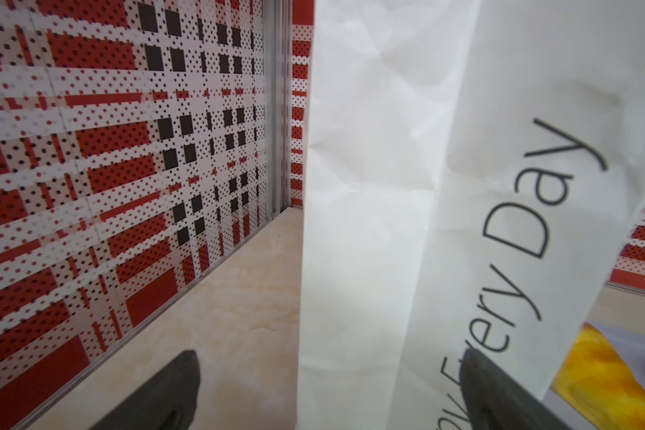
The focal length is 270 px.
Someone directly behind the camera, looking where it looks, wants to face the croissant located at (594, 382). Should they turn left or right?
Right.

If the gripper closed right now aiming at the croissant, on which side of the croissant, from the camera's view, would the gripper close, right or left?
Left.

